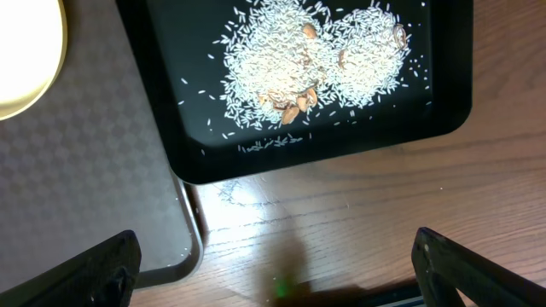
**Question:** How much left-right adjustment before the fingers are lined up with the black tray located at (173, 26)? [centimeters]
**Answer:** Roughly 8.8cm to the left for the black tray located at (173, 26).

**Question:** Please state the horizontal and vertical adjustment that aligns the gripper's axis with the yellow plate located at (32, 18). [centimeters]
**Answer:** To line the gripper up with the yellow plate located at (32, 18) in its own frame, it should move 20.5cm to the left and 7.8cm up.

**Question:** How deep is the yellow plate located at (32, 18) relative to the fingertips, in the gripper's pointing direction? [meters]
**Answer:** Approx. 0.188m.

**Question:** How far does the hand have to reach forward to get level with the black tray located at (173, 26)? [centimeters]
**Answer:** 19.8cm more.

